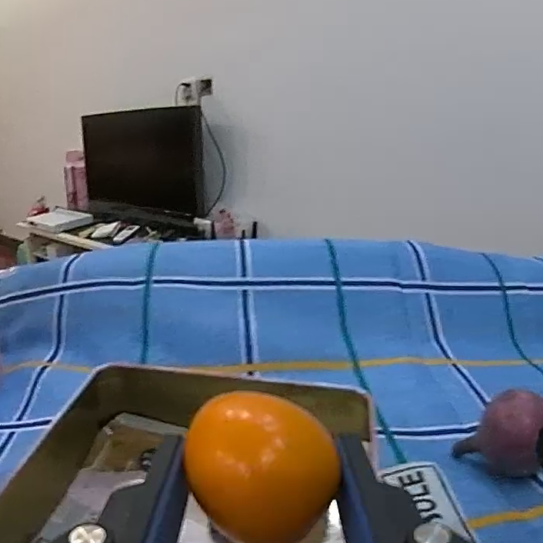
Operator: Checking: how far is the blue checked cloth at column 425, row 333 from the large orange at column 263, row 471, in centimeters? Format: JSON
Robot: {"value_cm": 31.0}
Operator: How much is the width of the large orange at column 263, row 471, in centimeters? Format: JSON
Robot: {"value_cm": 3.7}
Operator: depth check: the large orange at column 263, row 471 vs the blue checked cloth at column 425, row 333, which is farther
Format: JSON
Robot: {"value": "blue checked cloth"}
